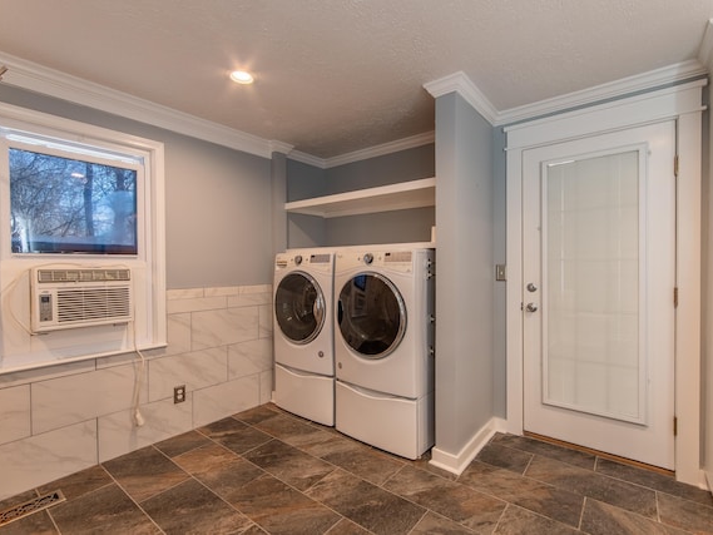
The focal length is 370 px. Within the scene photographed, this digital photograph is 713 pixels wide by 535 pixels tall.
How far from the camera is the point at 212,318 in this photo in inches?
105

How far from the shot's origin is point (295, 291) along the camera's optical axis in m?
2.78

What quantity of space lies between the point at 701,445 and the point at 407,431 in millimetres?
1495

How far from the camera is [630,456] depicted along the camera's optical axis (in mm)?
2131

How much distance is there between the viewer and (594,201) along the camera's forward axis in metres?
2.23

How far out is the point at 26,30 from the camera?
5.25 feet

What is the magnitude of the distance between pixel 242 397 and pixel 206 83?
2.21m

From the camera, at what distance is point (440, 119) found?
2.11m

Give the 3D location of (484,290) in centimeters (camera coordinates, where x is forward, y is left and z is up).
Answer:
(241, -83, -15)

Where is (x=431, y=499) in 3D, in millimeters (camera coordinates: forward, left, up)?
(1819, -370, -1144)

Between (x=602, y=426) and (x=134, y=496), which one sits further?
(x=602, y=426)

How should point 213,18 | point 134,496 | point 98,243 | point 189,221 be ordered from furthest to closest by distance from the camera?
point 189,221, point 98,243, point 134,496, point 213,18

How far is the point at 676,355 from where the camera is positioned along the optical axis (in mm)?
1992

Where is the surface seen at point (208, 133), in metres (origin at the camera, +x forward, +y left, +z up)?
(2.65, 1.07, 0.97)

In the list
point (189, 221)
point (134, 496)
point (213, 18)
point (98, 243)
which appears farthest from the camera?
point (189, 221)

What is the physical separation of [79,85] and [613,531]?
11.3 ft

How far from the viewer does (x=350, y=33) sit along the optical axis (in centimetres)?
165

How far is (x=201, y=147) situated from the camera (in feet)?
8.65

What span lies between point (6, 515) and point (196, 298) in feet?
4.54

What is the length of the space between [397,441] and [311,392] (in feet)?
2.50

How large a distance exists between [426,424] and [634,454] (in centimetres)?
118
